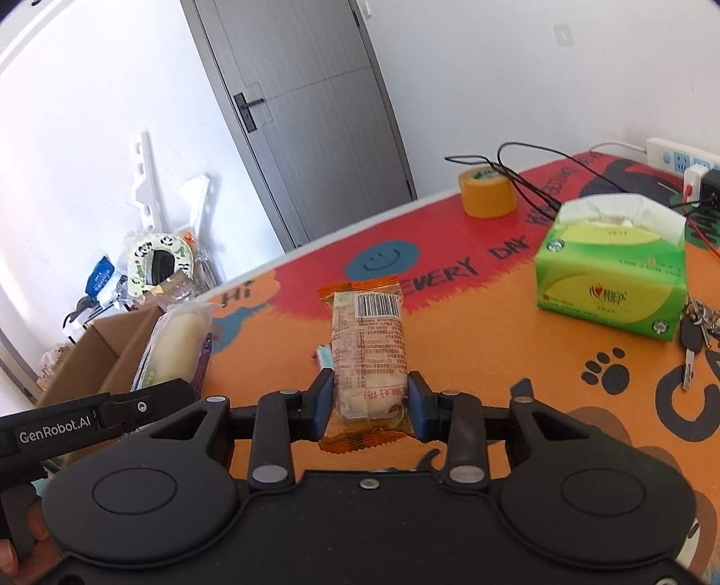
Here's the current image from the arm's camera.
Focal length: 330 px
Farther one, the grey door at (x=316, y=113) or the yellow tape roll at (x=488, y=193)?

the grey door

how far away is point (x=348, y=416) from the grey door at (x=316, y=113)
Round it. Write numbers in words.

seventy-three inches

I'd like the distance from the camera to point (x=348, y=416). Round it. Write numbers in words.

five inches

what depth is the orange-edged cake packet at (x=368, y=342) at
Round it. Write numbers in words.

five inches

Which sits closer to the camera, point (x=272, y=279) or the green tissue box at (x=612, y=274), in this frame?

the green tissue box at (x=612, y=274)

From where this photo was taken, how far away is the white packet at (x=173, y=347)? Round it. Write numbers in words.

seven inches

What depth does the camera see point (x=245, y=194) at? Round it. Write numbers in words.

sixty-nine inches

